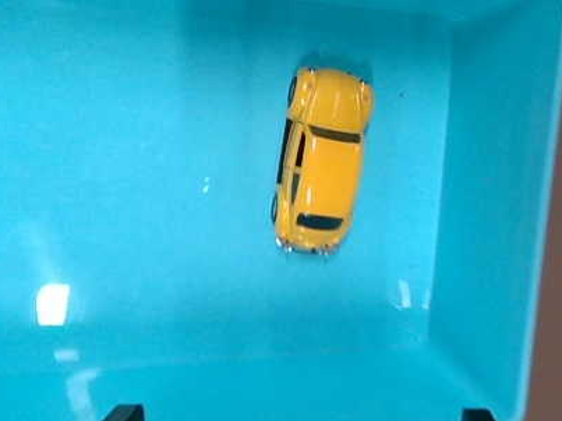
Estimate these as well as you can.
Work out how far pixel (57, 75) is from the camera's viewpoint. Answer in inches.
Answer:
11.9 inches, roughly.
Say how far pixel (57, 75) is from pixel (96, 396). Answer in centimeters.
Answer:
My estimate is 17.3 centimeters.
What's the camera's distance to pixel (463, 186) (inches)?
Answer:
Estimated at 12.8 inches.
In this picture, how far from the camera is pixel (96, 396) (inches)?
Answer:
The depth is 11.8 inches.
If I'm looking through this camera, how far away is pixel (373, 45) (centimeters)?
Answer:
Looks like 33.0 centimeters.
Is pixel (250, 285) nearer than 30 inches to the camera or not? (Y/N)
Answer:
Y
